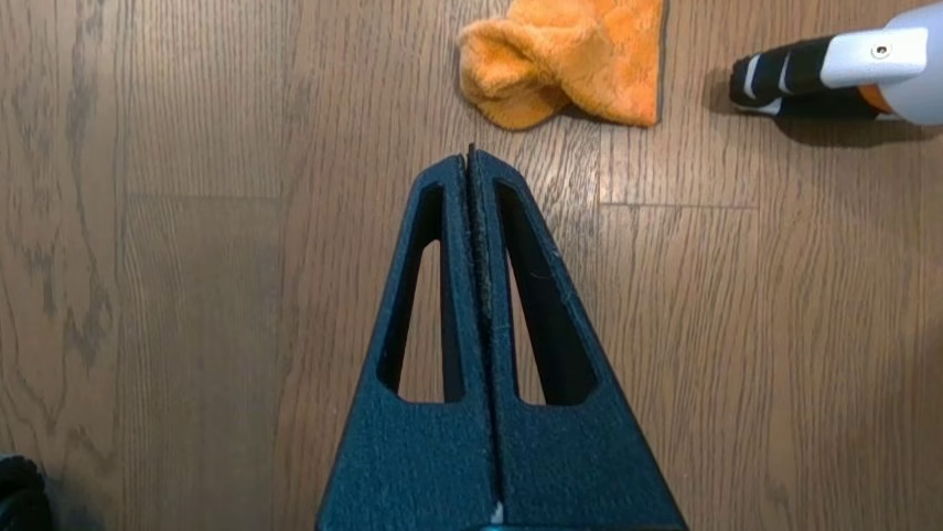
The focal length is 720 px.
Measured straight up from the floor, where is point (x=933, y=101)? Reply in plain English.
Its height is 5.2 inches.
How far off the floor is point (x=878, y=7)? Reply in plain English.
It's 0.0 inches up.
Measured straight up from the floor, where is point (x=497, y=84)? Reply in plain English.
It's 2.3 inches up.
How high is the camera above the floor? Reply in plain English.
The camera is at 22.5 inches.
